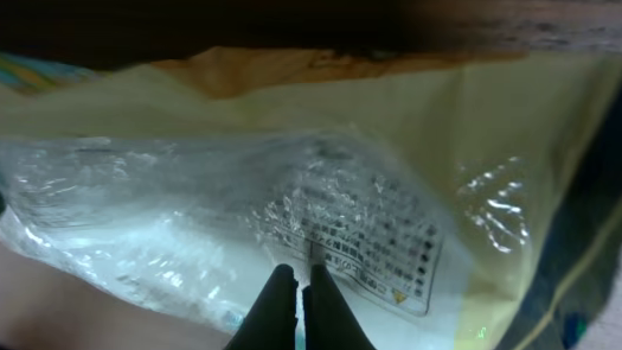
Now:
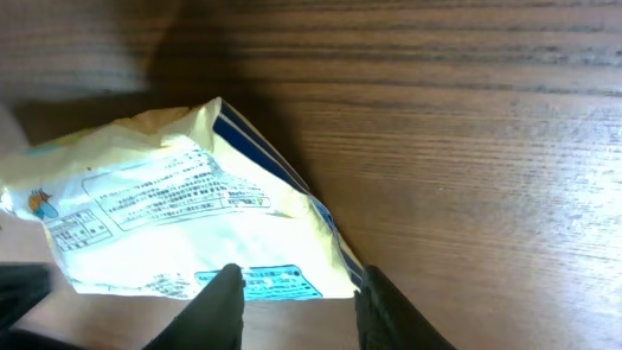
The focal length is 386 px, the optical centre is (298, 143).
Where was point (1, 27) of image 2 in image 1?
out of view
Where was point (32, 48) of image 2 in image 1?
out of view
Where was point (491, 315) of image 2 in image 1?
out of view
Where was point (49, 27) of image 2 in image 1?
out of view
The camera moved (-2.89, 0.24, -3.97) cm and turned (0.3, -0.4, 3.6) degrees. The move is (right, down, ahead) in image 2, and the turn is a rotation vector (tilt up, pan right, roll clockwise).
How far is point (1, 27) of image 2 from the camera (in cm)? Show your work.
Same point in image 1: out of view, so can't triangulate
Depth: about 19.5 cm
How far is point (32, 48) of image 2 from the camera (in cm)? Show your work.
Same point in image 1: out of view, so can't triangulate
Depth: about 19.6 cm
